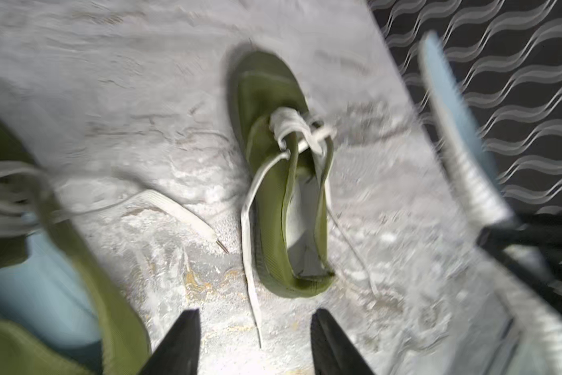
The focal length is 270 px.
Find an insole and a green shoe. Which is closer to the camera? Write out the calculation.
Insole: at (36, 293), depth ≈ 19.4 cm
Green shoe: at (289, 156), depth ≈ 24.1 cm
Compare the depths: 19.4 < 24.1
Closer: insole
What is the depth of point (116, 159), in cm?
25.0
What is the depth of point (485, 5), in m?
0.430
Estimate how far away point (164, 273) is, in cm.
24.7
